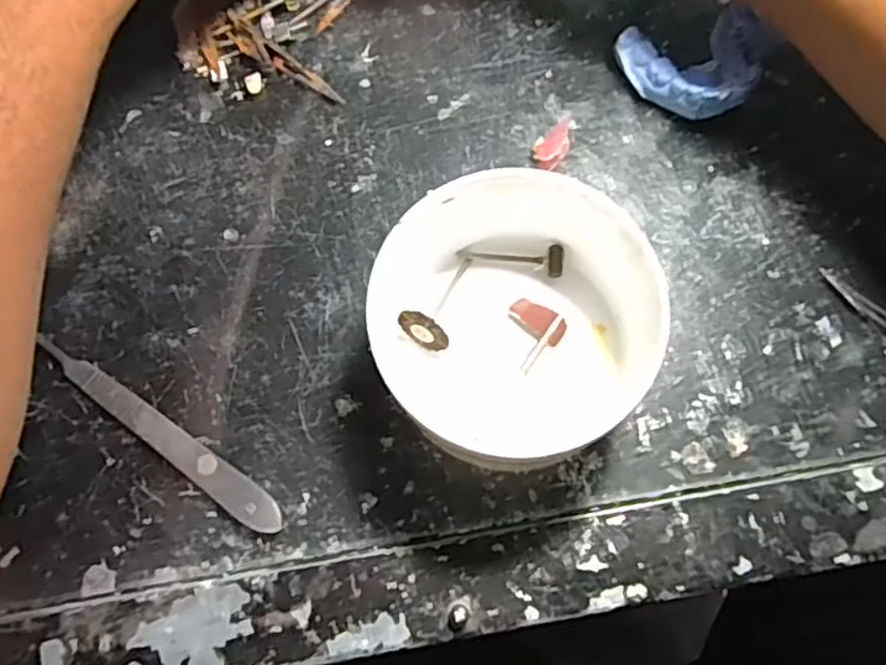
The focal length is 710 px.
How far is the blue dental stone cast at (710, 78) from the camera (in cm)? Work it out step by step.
Edges: (626, 80), (775, 41)
True size ≈ 6.6 cm
Apparent size = √((775 − 626)² + (80 − 41)²) = 154 px
Distance from the camera = focal length × true size / apparent size = 710 × 6.6 / 154 = 30.4 cm
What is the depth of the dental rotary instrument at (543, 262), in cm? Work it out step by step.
Edges: (460, 258), (564, 258)
True size ≈ 4.1 cm
Apparent size = 564 − 460 = 104 px
Distance from the camera = focal length × true size / apparent size = 710 × 4.1 / 104 = 28.0 cm
